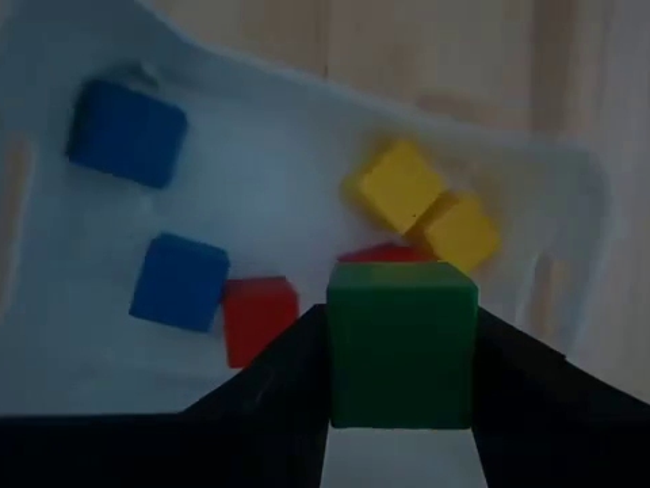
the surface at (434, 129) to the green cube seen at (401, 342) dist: 161 mm
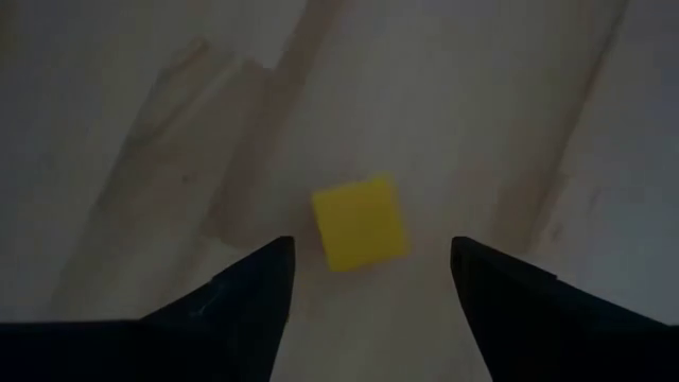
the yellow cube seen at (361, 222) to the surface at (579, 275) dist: 110 mm
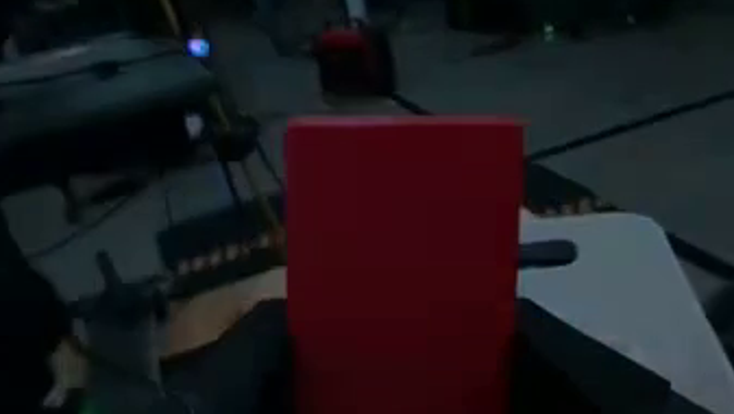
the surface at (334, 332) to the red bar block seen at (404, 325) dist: 9 mm
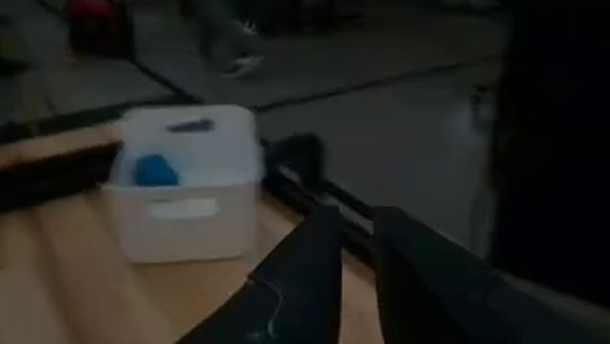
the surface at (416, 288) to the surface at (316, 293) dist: 16 mm
